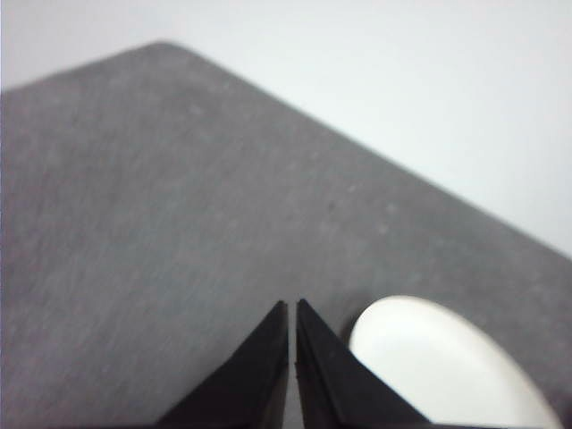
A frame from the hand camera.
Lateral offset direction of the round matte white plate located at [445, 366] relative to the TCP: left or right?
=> Right
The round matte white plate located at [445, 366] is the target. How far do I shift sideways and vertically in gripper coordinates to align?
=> Right by 13.7 cm, down by 18.6 cm
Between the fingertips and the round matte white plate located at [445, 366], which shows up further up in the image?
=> The fingertips
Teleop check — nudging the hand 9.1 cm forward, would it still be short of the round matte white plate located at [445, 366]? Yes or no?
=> Yes
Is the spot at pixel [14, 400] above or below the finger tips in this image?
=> Below
